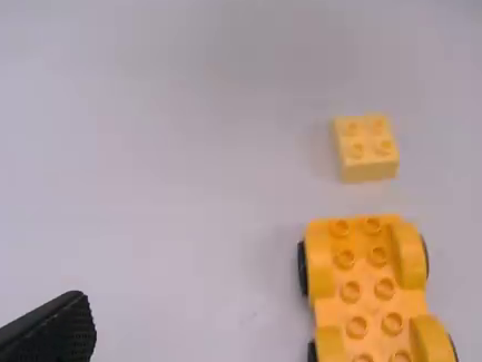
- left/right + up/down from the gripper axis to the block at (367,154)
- right 0.037 m; down 0.037 m
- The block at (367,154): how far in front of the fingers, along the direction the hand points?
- 0.155 m
